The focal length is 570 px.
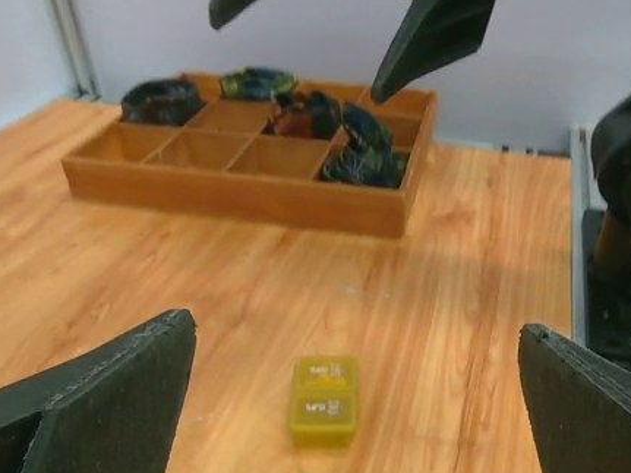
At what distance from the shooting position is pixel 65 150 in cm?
71.7

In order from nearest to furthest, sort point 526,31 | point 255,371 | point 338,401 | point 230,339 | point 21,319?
point 338,401 → point 255,371 → point 230,339 → point 21,319 → point 526,31

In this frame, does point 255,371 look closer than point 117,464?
No

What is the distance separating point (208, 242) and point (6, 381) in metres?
0.200

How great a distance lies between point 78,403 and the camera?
0.302ft

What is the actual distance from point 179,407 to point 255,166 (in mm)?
485

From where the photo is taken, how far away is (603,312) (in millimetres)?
425

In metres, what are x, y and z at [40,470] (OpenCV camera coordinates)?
(-0.039, 0.033, 0.082)

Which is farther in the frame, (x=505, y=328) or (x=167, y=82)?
(x=167, y=82)

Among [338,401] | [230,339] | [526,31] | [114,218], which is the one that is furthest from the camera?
[526,31]

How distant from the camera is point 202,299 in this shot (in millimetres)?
475

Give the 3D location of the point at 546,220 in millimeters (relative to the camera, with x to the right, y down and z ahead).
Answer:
(227, -16, 547)

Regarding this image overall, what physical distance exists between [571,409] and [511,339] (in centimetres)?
32.9

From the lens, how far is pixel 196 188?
0.562 meters

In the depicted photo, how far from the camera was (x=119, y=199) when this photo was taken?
598mm

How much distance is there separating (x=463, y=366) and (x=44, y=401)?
349 millimetres

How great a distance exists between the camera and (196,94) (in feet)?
2.175

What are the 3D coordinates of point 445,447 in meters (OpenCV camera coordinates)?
(0.081, 0.131, 0.345)

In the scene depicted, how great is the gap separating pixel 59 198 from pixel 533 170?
0.516m

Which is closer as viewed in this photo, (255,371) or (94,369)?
(94,369)

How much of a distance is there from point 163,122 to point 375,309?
1.111ft

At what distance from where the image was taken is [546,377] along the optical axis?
12.0 centimetres

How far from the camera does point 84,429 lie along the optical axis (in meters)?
0.094
